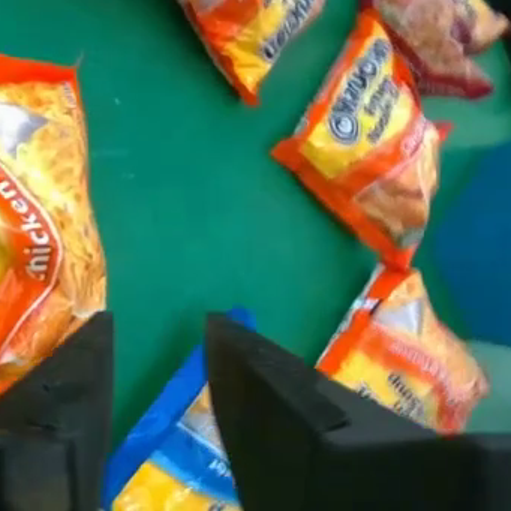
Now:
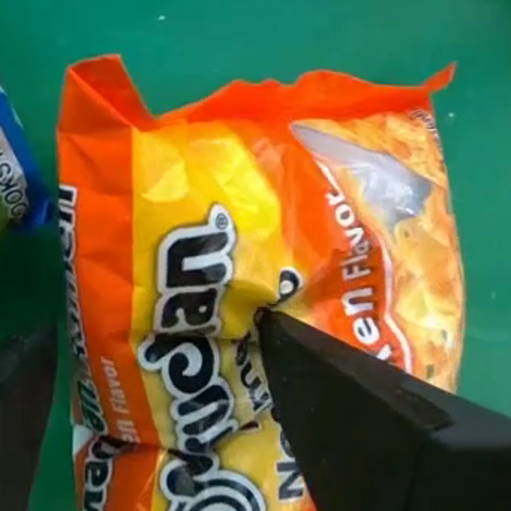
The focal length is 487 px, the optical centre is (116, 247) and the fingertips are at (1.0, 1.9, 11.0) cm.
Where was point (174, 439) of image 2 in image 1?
out of view
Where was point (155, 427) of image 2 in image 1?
out of view
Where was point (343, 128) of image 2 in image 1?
out of view
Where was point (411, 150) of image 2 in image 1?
[43, 102]
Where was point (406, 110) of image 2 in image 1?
[56, 81]
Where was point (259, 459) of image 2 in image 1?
out of view
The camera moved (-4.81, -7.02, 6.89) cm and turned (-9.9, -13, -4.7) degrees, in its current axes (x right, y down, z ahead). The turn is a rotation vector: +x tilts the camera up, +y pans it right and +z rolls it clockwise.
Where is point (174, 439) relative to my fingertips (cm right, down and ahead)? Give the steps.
Match in image 1: out of view, so can't triangulate
Depth ≈ 9.5 cm
Right of the camera = (x - centre x) × depth / focal length = (174 - 116) × 9.5 / 487 = 1.1 cm
Down from the camera = (y - centre y) × depth / focal length = (439 - 247) × 9.5 / 487 = 3.7 cm
From the fingertips = (right, down, depth) - fingertips = (1.1, 3.7, 9.5) - (1.0, 1.9, 11.0) = (0.1, 1.8, -1.5) cm
Would closing now pinch that exact spot? maybe
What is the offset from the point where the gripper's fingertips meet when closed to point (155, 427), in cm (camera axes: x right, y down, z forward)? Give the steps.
Match in image 1: out of view, so can't triangulate
Depth ≈ 9.4 cm
Right of the camera = (x - centre x) × depth / focal length = (155 - 116) × 9.4 / 487 = 0.8 cm
Down from the camera = (y - centre y) × depth / focal length = (427 - 247) × 9.4 / 487 = 3.5 cm
From the fingertips = (right, down, depth) - fingertips = (0.8, 3.5, 9.4) - (1.0, 1.9, 11.0) = (-0.2, 1.6, -1.6) cm
Would closing now pinch that exact spot? yes
